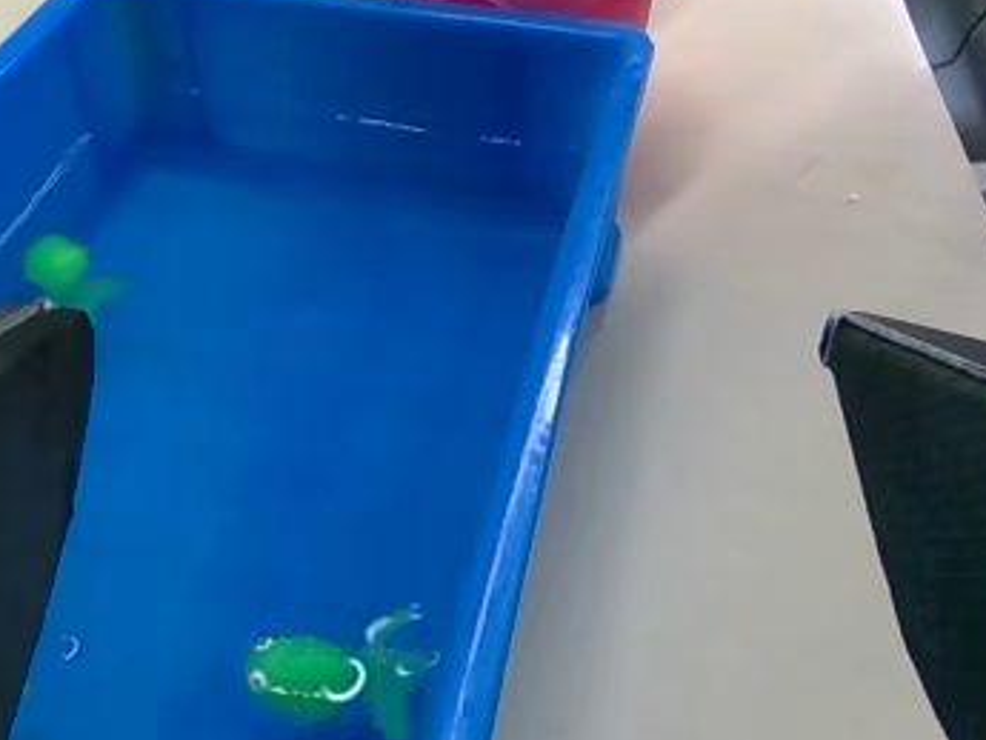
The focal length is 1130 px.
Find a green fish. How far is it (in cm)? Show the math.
Position in the image: (312, 681)
Endpoints: (265, 639), (417, 680)
Apparent size = sqrt((417 - 265)^2 + (680 - 639)^2) = 157 px
Physical size ≈ 3.1 cm
Distance from the camera = focal length * physical size / apparent size = 1130 * 3.1 / 157 = 22.3 cm
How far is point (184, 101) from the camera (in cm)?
37.1
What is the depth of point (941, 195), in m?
0.38
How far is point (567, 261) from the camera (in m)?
0.23
